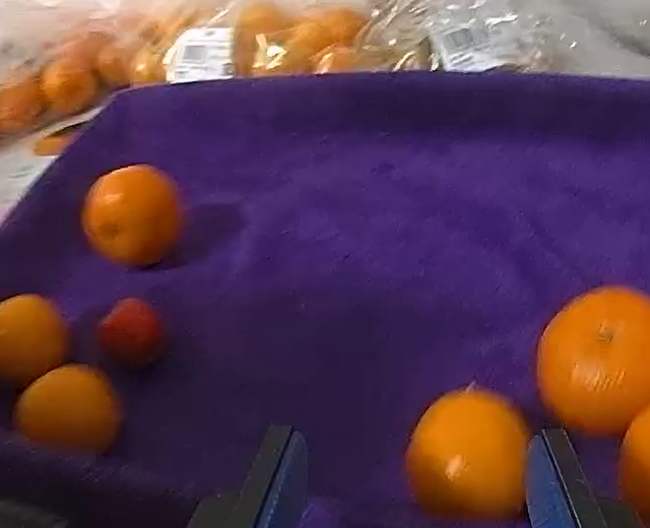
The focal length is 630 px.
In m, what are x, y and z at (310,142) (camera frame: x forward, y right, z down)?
(0.289, -0.007, -0.056)

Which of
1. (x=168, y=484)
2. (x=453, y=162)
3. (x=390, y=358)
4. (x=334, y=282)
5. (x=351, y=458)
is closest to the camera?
(x=168, y=484)

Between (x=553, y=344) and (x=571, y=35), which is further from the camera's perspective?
(x=571, y=35)

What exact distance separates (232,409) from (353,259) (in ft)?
0.244

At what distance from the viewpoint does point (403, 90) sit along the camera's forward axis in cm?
27.1

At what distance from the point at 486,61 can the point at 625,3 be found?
0.238 feet

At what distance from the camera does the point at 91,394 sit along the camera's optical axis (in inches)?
7.08

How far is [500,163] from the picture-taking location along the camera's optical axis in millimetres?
258

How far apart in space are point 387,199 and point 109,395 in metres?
0.135

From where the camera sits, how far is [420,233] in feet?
0.779

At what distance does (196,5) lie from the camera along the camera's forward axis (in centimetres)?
35.8

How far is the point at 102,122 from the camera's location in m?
0.298

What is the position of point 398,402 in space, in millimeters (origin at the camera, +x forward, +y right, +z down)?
(184, 22, 42)

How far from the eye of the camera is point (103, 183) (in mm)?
239

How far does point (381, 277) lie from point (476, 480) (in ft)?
0.329

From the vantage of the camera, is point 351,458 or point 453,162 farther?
point 453,162

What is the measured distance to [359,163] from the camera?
27.8 centimetres

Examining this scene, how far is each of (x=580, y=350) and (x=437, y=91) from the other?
0.152 m

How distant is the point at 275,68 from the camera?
1.050ft

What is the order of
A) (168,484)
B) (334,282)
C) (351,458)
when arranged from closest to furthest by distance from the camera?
1. (168,484)
2. (351,458)
3. (334,282)

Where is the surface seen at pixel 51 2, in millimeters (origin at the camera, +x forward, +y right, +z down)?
(462, -237, -218)

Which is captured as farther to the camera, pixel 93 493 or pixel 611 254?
pixel 611 254

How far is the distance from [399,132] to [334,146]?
31 mm
